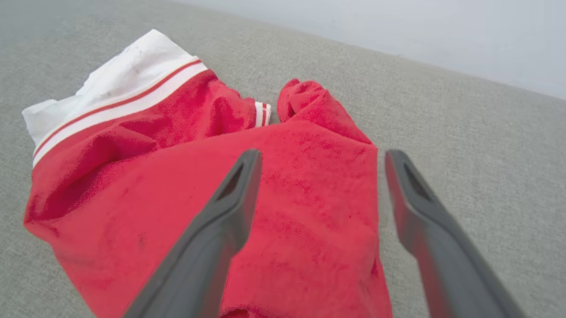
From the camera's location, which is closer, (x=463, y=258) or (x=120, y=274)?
(x=463, y=258)

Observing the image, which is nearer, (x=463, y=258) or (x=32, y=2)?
(x=463, y=258)

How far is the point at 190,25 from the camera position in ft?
1.300

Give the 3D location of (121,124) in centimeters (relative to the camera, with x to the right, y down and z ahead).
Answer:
(-11.4, -2.5, 23.5)

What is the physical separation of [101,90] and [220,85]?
3.61 inches

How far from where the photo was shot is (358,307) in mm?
148

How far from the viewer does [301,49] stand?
0.372m

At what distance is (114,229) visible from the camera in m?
0.187

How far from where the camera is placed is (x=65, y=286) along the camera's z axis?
20.2cm

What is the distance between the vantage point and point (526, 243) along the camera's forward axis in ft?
0.693

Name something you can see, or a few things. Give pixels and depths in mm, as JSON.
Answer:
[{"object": "garment", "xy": [167, 182], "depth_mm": 195}]

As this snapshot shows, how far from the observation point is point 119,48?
352 millimetres

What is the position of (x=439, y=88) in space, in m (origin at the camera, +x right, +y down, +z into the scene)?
(0.176, -0.080, 0.330)

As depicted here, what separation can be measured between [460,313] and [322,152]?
13.4cm

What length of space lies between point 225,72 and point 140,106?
9.6 centimetres

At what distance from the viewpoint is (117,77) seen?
10.37 inches

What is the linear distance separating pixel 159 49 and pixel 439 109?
0.271 m
